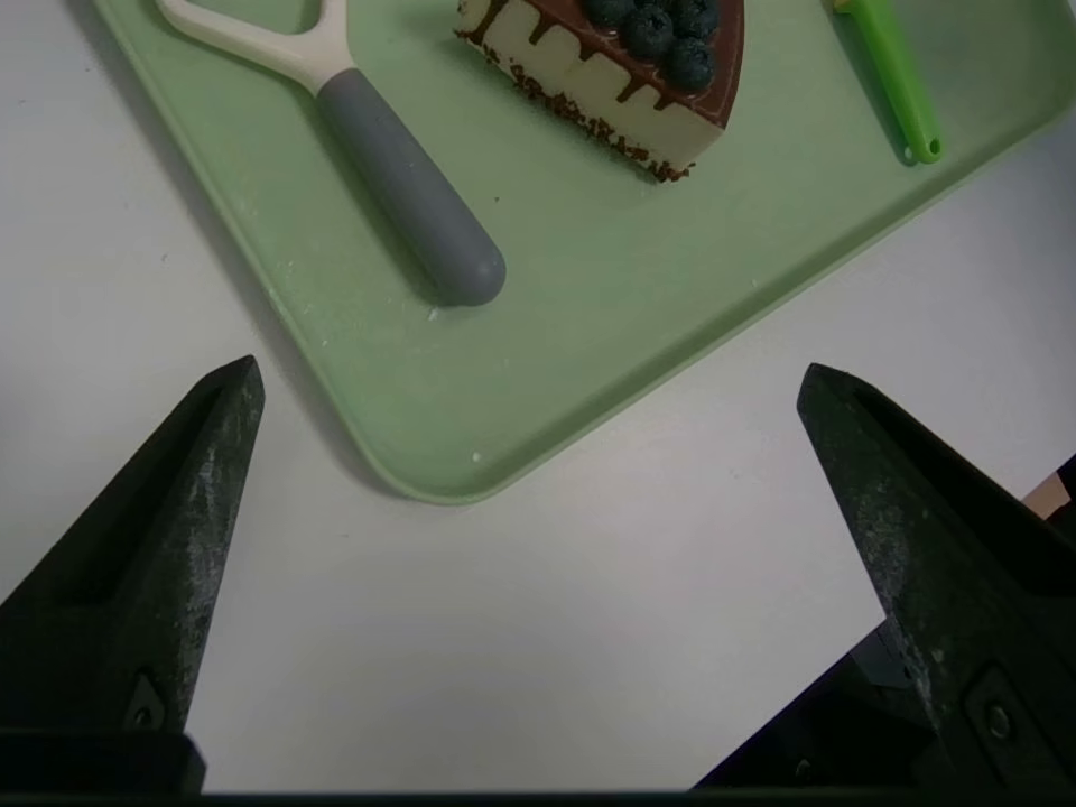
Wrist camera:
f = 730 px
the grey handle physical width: 2.1 centimetres
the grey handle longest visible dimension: 8.7 centimetres
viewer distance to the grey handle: 23.2 centimetres
